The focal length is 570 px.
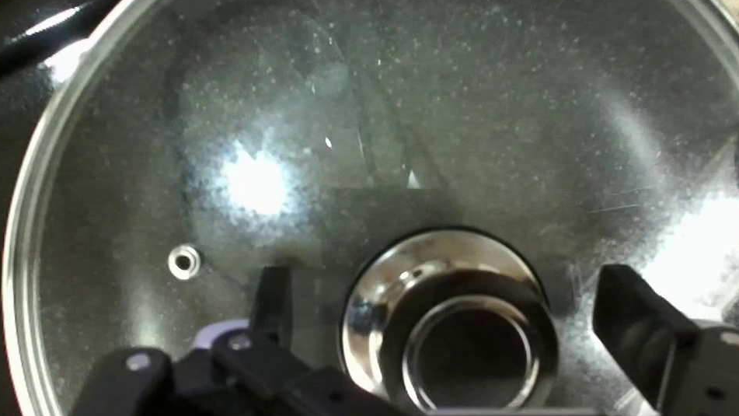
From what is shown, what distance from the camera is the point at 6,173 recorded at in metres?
0.235

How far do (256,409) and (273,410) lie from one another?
12 mm

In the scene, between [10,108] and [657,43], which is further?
[10,108]

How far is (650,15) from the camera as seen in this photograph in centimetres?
20.4

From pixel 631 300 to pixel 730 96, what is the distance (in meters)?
0.103

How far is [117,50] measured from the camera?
196mm

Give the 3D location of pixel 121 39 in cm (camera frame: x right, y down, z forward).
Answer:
(-8.6, -5.8, 19.5)

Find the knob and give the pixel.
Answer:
(473, 352)

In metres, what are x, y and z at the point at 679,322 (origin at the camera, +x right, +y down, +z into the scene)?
(0.069, 0.026, 0.130)

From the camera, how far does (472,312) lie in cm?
15.7

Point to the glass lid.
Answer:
(432, 124)

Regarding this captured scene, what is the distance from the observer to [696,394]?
0.307 feet

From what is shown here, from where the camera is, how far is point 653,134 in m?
0.217

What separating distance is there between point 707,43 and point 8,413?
12.37 inches

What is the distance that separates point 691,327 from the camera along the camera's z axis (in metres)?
0.129

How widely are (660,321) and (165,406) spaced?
0.109 metres

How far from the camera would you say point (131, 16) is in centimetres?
19.4

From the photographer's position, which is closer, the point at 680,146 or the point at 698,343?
the point at 698,343

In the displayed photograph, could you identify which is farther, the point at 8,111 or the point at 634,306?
the point at 8,111
